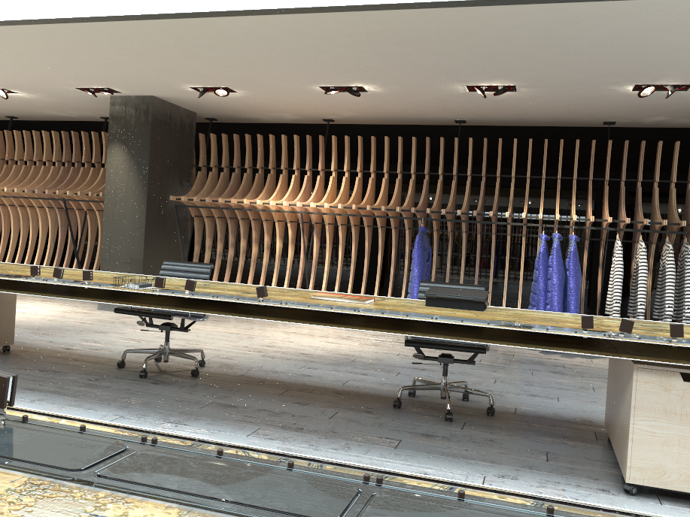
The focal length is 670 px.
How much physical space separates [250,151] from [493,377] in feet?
16.8

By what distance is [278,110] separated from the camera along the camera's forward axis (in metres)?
8.81

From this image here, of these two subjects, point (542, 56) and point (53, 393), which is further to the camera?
point (542, 56)

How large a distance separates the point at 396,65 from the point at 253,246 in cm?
399

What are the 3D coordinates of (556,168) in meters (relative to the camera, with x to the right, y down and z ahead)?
(4.50, -1.92, 14.27)

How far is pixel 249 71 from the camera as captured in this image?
676 cm

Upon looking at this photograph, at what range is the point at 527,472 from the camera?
11.3 ft

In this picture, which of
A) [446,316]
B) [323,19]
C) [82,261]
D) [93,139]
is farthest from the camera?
[82,261]

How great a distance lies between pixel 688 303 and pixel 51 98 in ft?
26.8

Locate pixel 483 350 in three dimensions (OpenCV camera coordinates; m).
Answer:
(0.89, 0.59, 4.30)

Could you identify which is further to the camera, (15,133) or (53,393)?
(15,133)

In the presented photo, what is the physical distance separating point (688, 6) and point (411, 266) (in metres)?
4.20

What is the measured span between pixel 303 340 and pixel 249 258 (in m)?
9.88

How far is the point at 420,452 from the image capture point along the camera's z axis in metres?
3.64

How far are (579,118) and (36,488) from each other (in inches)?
321

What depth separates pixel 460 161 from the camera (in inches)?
551

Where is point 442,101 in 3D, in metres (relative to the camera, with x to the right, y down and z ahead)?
(1.12, -1.81, 7.68)

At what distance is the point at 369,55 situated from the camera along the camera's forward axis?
5937 mm

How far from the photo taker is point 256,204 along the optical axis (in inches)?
351

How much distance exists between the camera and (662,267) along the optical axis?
24.2 ft

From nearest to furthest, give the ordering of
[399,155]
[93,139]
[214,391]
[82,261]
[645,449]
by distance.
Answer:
[645,449], [214,391], [399,155], [93,139], [82,261]

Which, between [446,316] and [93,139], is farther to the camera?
[93,139]

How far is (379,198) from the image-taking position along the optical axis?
866 centimetres
